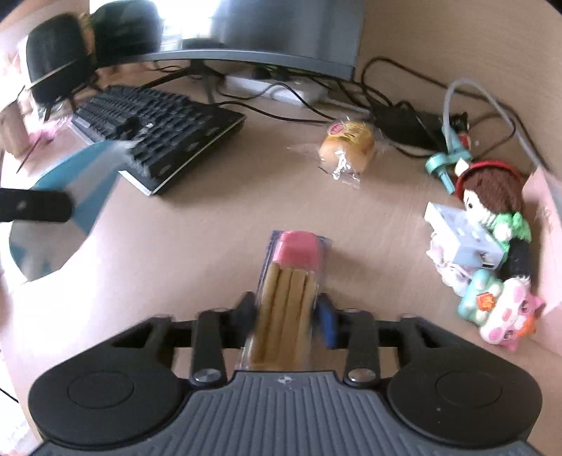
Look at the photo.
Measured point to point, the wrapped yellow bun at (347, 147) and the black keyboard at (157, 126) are 195 millimetres apart.
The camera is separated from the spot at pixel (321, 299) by 118 millimetres.
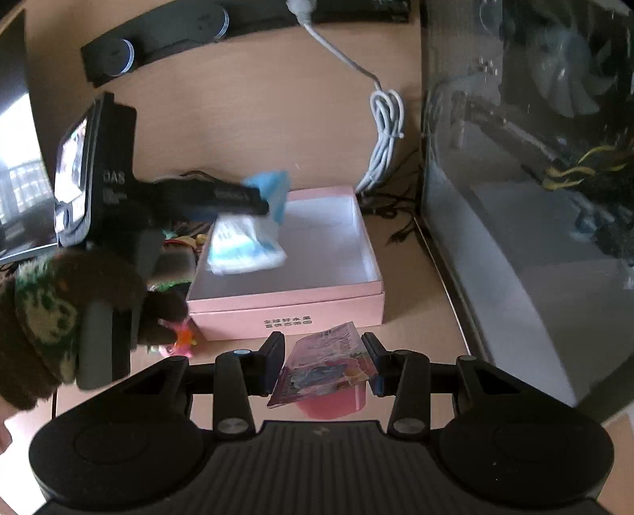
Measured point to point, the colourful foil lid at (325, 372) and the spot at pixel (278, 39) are 408 millimetres apart.
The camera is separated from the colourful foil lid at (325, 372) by 106 millimetres.
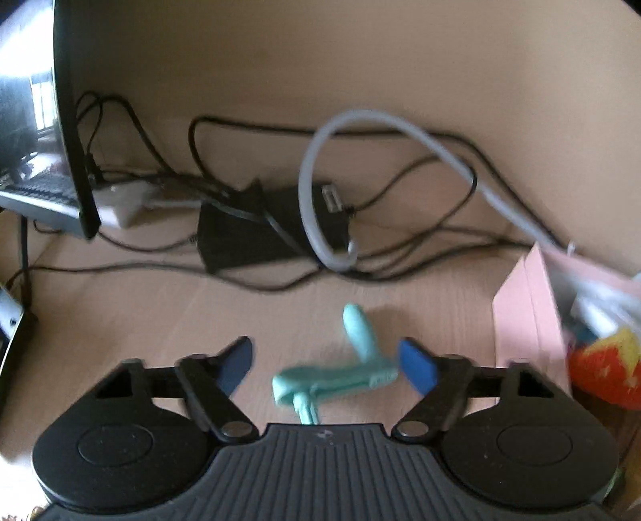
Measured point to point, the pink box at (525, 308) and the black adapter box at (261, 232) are 182 millimetres apart.
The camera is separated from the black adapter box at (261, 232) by 205 millimetres.
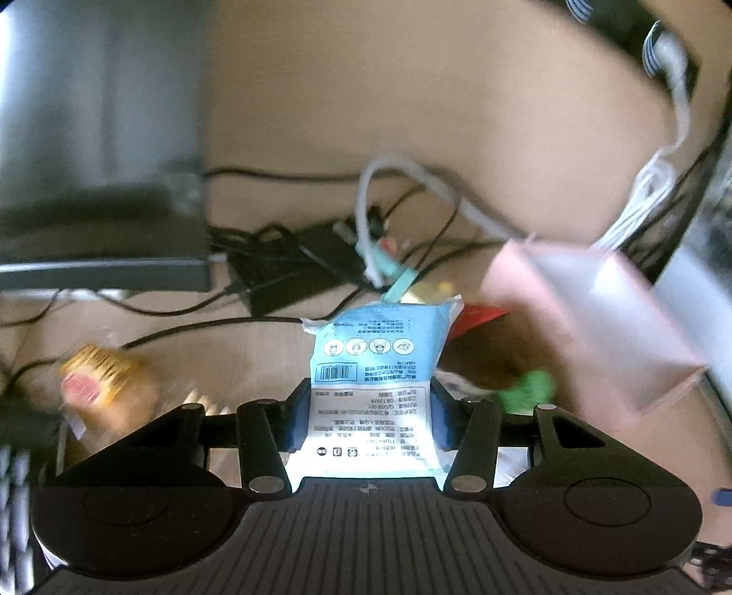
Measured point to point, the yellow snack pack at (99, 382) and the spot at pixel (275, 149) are 242 millimetres apart.
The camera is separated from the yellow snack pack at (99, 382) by 167 millimetres.
